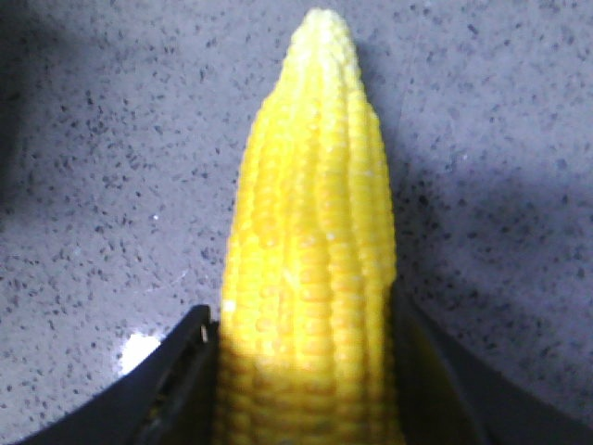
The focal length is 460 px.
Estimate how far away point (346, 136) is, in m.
0.12
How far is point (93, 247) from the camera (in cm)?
16.9
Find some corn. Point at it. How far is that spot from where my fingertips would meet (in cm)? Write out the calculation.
Where the fingertips would meet: at (305, 337), depth ≈ 11.7 cm
Corn: at (306, 370), depth ≈ 9.9 cm
Ahead = object depth - fingertip depth = 9.9 - 11.7 = -1.8 cm
Right of the fingertips ≈ 0.0 cm
Down from the fingertips ≈ 0.2 cm
Distance = sqrt(ahead^2 + right^2 + down^2) = sqrt((-1.8)^2 + 0.0^2 + 0.2^2) = 1.8 cm
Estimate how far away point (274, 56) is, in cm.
17.4
